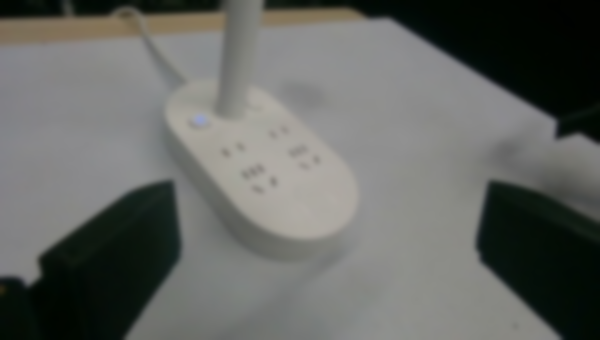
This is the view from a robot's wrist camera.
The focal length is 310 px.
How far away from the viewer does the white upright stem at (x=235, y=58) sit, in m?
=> 0.206 m
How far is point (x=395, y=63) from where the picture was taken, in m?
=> 0.478 m
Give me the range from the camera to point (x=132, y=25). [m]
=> 0.385 m
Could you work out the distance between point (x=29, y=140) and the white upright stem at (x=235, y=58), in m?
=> 0.160 m
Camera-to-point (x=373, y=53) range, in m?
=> 0.483 m
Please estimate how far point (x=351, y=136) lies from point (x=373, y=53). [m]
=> 0.227 m
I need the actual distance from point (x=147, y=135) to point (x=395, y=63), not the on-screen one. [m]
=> 0.382 m
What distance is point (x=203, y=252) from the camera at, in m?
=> 0.197 m
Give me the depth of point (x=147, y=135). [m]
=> 0.250 m
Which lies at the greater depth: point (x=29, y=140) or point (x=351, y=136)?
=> point (x=351, y=136)
